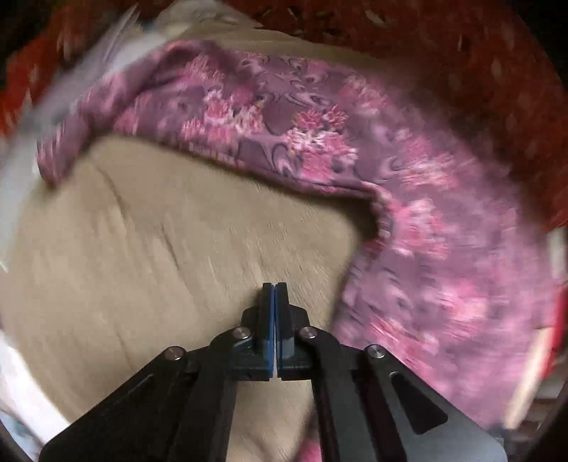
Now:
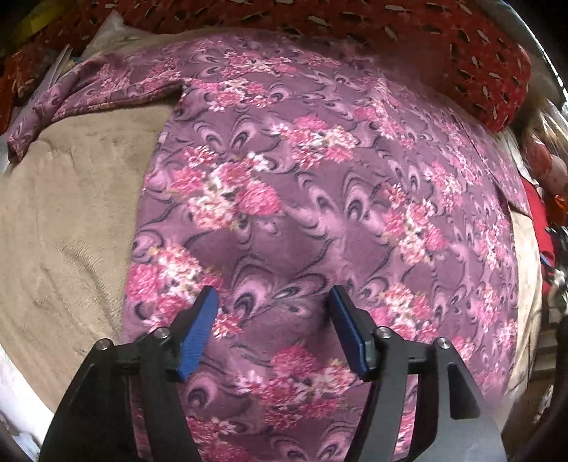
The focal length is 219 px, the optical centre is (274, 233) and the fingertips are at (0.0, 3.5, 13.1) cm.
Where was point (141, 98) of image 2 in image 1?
[303, 187]
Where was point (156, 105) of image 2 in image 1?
[324, 208]
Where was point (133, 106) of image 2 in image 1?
[284, 190]
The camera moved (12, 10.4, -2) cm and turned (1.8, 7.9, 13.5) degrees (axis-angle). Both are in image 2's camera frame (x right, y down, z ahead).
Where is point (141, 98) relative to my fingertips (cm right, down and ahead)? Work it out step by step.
Same point in image 1: (303, 187)
Lens distortion: too large to triangulate
Depth ≈ 15.4 cm
Right of the camera ≈ -13.1 cm
Down from the camera ≈ -13.2 cm
From the fingertips = (right, down, depth) - fingertips = (-13.1, -13.2, 15.4) - (0.0, 3.5, 13.1) = (-13.1, -16.7, 2.3) cm
Is that point where the fingertips would close? no
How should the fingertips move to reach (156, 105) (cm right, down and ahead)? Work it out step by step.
Same point in image 1: (324, 208)
Lens distortion: too large to triangulate
Depth ≈ 15.8 cm
Right of the camera ≈ -11.1 cm
Down from the camera ≈ -12.1 cm
From the fingertips = (right, down, depth) - fingertips = (-11.1, -12.1, 15.8) - (0.0, 3.5, 13.1) = (-11.1, -15.6, 2.7) cm
Is that point where the fingertips would close? no
